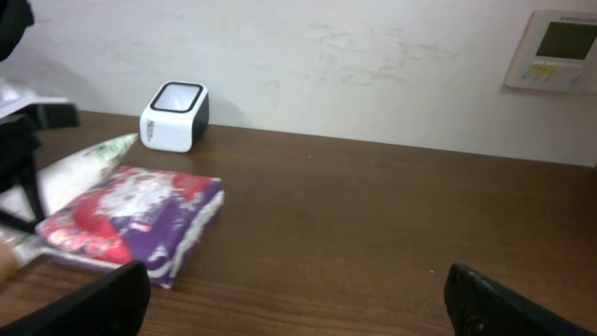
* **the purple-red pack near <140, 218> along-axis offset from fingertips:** 6.2 inches
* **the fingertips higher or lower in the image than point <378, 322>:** higher
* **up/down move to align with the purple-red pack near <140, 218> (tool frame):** down 3.4 inches
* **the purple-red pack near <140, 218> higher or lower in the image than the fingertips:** higher
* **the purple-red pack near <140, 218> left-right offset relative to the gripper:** left 5.6 inches
